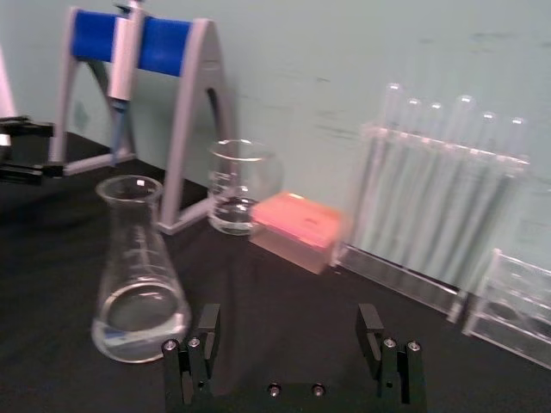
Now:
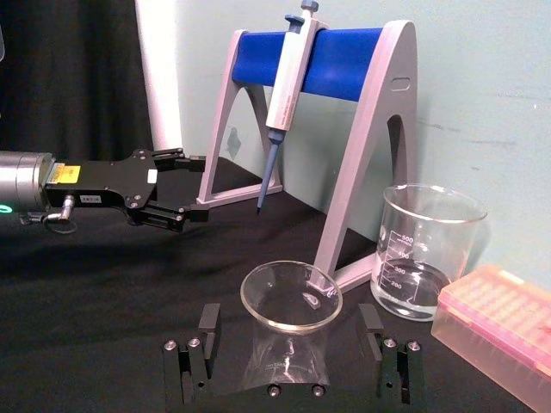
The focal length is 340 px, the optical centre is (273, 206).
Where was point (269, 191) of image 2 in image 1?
[123, 158]
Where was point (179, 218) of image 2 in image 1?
[36, 172]
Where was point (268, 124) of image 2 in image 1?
[110, 95]
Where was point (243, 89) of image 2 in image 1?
[84, 64]
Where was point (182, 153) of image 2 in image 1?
[27, 120]
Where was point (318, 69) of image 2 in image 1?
[151, 50]
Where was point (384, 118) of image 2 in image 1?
[201, 89]
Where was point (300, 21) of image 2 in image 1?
[129, 9]
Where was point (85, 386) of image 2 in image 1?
out of view
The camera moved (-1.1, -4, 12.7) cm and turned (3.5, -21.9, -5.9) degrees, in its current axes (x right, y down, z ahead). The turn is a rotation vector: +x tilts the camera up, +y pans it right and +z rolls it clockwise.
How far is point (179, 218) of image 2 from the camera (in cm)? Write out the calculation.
In image 1: (36, 172)
Lens distortion: small
With the camera's turn undone = (36, 172) rotated by (-3.5, 21.9, 5.9) degrees = (198, 183)
Shift in y = 183 - 218 = -35 px
Pixels from centre = 183 - 206 = -23 px
Depth = (focal length * move down - pixels from centre * move ahead) / shift = (340 * (-4) - (-23) * 12.7) / (-35) = (-1360 - (-292.1)) / (-35) = -1067.9 / (-35) = 30.5 cm
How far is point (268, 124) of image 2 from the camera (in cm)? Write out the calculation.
In image 1: (110, 95)
Lens distortion: small
With the camera's turn undone = (110, 95) rotated by (-3.5, 21.9, 5.9) degrees = (262, 119)
Shift in x = 262 - 268 = -6 px, too small to triangulate
Estimated depth ~ 38.5 cm
